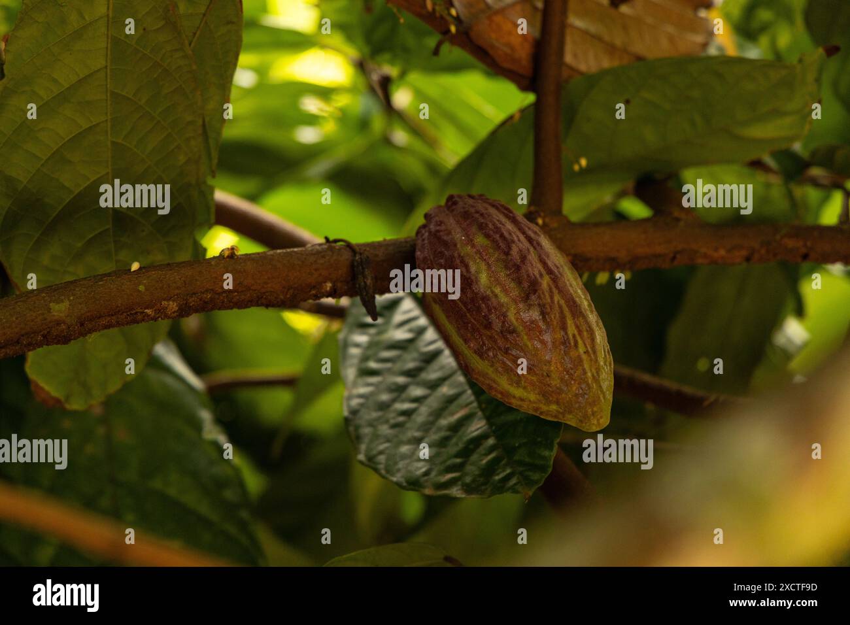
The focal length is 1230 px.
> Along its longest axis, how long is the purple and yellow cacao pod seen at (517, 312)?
The physical length of the purple and yellow cacao pod seen at (517, 312) comes to roughly 144 millimetres.
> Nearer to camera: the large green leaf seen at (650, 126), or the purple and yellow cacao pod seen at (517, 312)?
Of the large green leaf seen at (650, 126) and the purple and yellow cacao pod seen at (517, 312), the lower depth value goes to the purple and yellow cacao pod.
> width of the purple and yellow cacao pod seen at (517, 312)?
The purple and yellow cacao pod seen at (517, 312) is approximately 78 millimetres in width.
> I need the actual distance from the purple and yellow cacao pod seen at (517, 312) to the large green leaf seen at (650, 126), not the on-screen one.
Measured in 3D, the distance from the purple and yellow cacao pod seen at (517, 312) to the large green leaf seen at (650, 126) is 248 millimetres.
